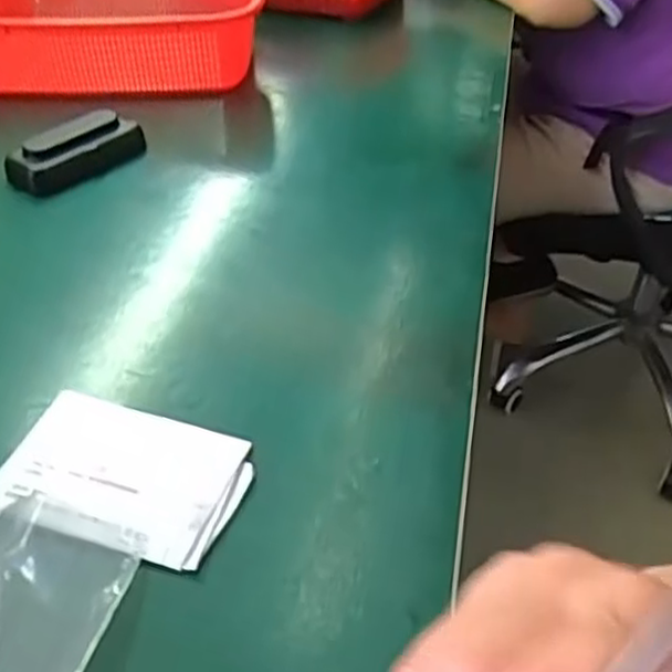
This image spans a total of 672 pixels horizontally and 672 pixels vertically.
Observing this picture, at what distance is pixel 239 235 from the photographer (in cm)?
54.5

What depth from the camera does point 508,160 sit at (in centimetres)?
109.5

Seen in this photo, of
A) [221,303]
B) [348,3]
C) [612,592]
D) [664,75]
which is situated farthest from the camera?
[664,75]

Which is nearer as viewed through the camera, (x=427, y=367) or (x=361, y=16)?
(x=427, y=367)

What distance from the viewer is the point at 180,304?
484mm

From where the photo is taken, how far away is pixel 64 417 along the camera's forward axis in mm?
393

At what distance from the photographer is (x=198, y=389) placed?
429 mm

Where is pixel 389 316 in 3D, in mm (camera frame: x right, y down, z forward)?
(32, -11, 478)

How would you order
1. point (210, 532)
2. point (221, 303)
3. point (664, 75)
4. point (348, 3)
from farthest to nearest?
point (664, 75) → point (348, 3) → point (221, 303) → point (210, 532)

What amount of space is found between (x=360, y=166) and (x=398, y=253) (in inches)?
5.01

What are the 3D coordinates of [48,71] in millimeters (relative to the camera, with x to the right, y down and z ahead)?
(-253, -232, 703)

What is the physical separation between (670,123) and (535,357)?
522 mm

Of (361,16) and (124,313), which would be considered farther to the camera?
(361,16)

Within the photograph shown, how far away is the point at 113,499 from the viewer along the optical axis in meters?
0.358

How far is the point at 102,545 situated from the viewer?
34.3cm

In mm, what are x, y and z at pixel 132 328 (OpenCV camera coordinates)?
(-118, -4, 466)

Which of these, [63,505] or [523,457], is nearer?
[63,505]

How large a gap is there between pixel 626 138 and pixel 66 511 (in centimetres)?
85.9

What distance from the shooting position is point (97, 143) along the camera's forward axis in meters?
0.617

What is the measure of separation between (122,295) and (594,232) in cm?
84.4

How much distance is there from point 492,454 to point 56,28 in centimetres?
116.8

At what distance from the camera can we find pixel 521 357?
147.7 cm

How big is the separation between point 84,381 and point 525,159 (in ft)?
2.684
